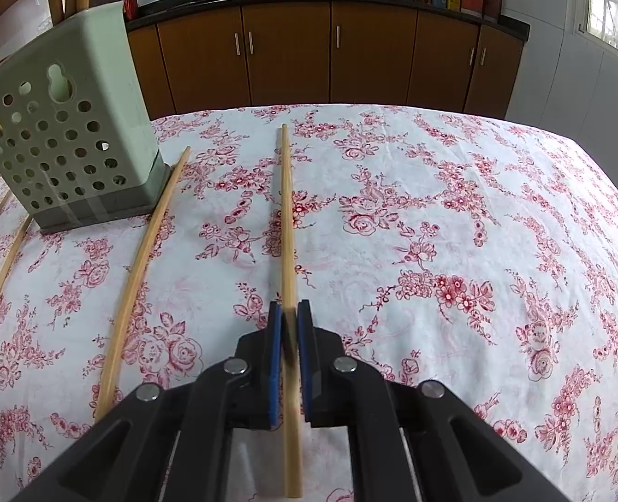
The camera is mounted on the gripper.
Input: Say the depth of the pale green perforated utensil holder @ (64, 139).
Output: 11.0 cm
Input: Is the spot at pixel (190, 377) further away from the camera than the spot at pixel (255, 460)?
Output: Yes
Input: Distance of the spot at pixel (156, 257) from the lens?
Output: 14.8 cm
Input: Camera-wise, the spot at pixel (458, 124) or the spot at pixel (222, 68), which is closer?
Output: The spot at pixel (458, 124)
